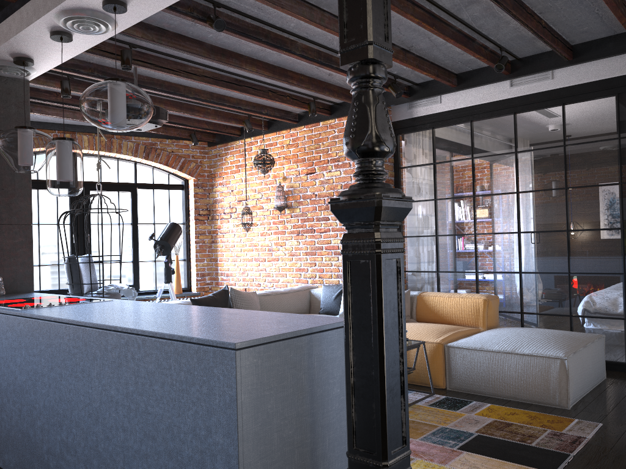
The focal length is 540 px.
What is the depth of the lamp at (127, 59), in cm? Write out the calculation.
Endpoints: (126, 48), (126, 71)
True span ≈ 17.7 cm
Span in pixels = 71 - 48 = 23 px
Depth = focal length * true span / span in pixels = 540 * 17.7 / 23 = 415.6 cm
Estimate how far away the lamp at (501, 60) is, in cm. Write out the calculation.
Endpoints: (502, 49), (495, 71)
True span ≈ 19.5 cm
Span in pixels = sqrt((502 - 495)^2 + (71 - 49)^2) = 23 px
Depth = focal length * true span / span in pixels = 540 * 19.5 / 23 = 457.8 cm
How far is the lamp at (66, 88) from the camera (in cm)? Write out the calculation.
Endpoints: (65, 77), (66, 98)
True span ≈ 19.4 cm
Span in pixels = sqrt((66 - 65)^2 + (98 - 77)^2) = 21 px
Depth = focal length * true span / span in pixels = 540 * 19.4 / 21 = 498.9 cm
